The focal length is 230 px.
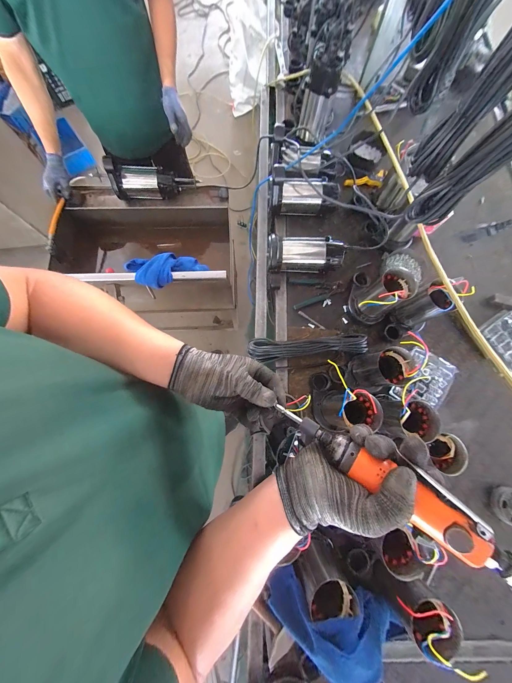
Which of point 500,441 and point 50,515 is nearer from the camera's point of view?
point 50,515

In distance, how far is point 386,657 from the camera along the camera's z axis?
21.09 inches

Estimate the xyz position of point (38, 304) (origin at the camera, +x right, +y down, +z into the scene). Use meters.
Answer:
(-0.275, -0.047, 0.286)

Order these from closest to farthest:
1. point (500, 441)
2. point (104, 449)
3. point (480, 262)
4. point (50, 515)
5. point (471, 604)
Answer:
point (50, 515) < point (104, 449) < point (471, 604) < point (500, 441) < point (480, 262)

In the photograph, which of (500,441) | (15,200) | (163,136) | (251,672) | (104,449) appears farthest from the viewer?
(15,200)

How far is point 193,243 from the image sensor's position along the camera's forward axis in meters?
1.152

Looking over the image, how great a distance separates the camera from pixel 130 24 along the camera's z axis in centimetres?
68.0

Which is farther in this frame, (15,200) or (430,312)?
(15,200)

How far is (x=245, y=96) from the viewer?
1.720 meters

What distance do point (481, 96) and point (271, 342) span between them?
58.5 centimetres

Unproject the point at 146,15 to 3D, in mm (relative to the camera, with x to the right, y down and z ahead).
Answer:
(-328, -973, 673)

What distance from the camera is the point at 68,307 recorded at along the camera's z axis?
29.5 cm

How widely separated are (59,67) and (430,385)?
5.024 ft

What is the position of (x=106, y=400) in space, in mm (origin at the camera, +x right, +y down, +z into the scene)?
(-168, 66, 253)

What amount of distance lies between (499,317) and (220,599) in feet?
3.343

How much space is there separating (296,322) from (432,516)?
22.13 inches

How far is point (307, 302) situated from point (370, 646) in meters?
0.745

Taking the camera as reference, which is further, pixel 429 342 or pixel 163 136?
pixel 163 136

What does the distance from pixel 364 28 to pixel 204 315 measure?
61.78 inches

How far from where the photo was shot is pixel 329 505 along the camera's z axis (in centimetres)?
22.2

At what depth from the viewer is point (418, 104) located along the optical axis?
534 millimetres

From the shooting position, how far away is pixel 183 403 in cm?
35.2

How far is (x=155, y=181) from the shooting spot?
900 mm
